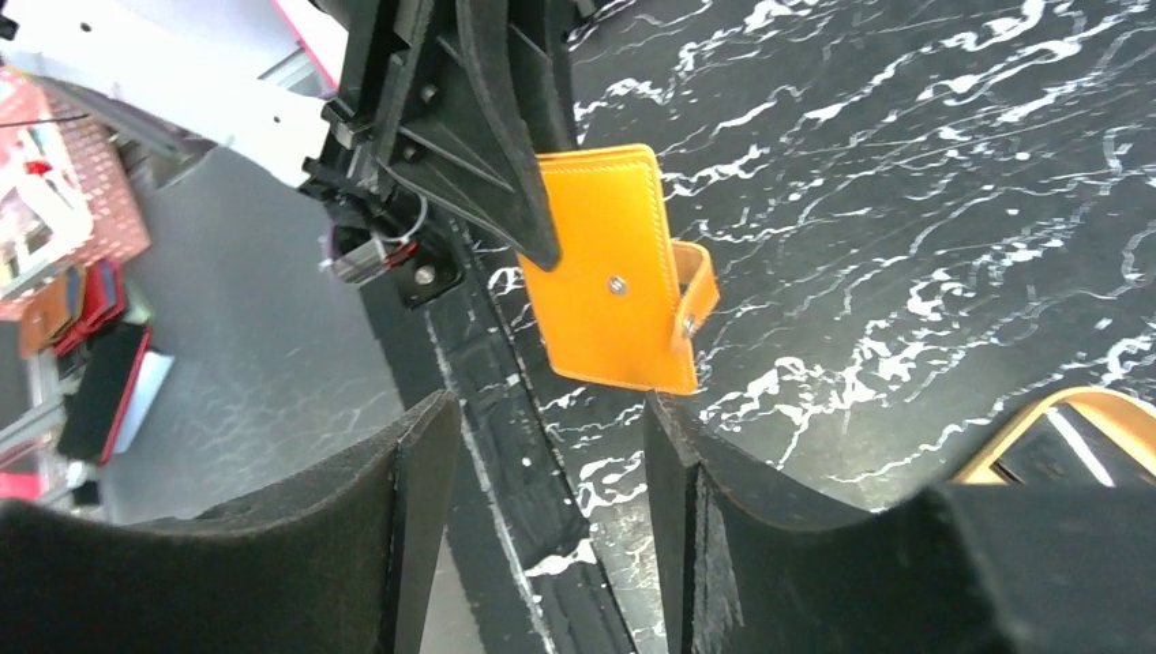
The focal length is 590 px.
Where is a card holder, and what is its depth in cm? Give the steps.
Location: (623, 300)
Edge pixels: (526, 284), (711, 264)
Size in pixels = √((711 - 526)² + (284 - 264)²) = 186 px
Real size ≈ 8.1 cm
Depth = focal length · real size / size in pixels = 590 · 8.1 / 186 = 25.7 cm
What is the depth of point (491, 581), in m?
0.501
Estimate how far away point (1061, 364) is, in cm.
42.3
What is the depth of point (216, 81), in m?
0.434
